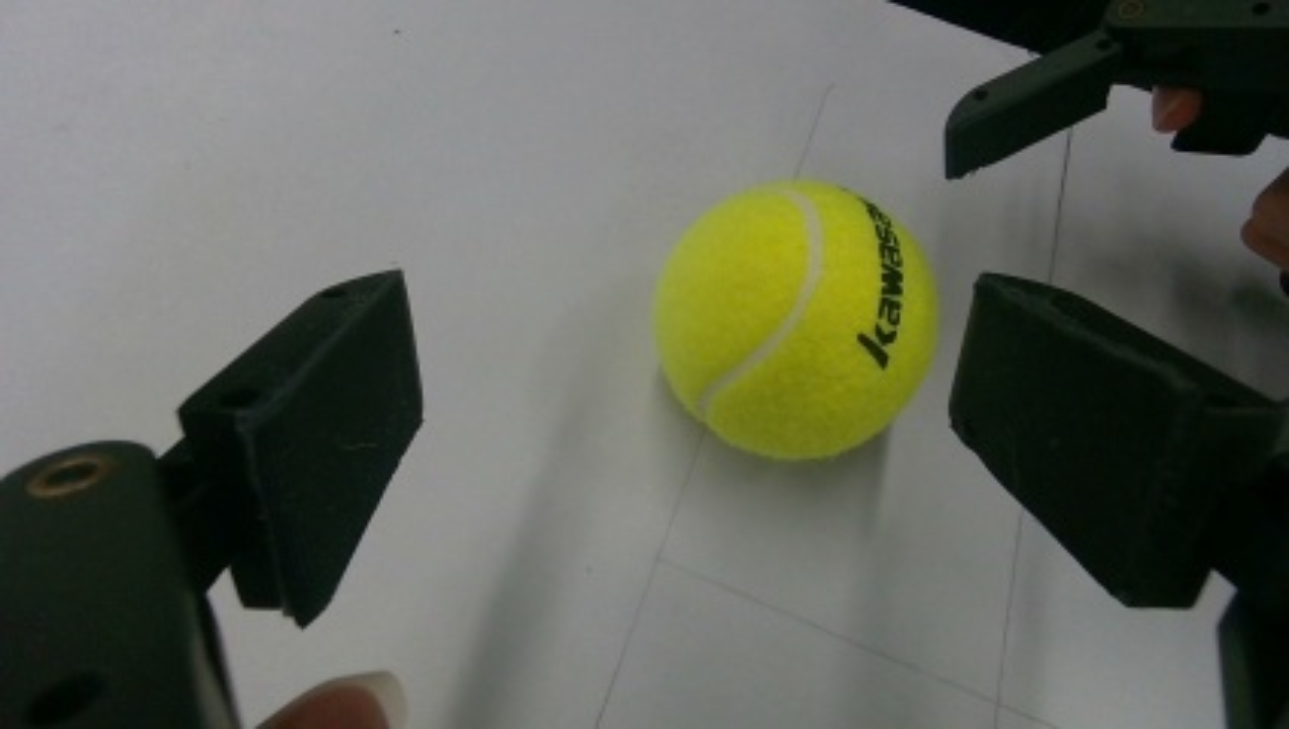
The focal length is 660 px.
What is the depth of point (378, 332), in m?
0.09
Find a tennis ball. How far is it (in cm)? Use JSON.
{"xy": [794, 299], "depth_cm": 13.3}
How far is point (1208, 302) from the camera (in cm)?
23.0
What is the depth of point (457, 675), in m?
0.15
